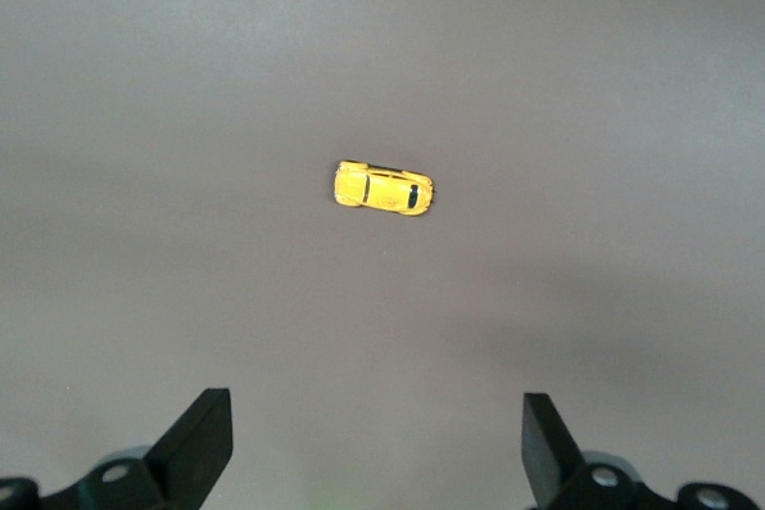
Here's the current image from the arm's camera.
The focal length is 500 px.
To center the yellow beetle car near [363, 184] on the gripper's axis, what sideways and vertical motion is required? 0.039 meters left; 0.057 meters up
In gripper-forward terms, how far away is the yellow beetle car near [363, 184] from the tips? 0.374 meters
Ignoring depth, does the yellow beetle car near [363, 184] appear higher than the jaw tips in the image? yes
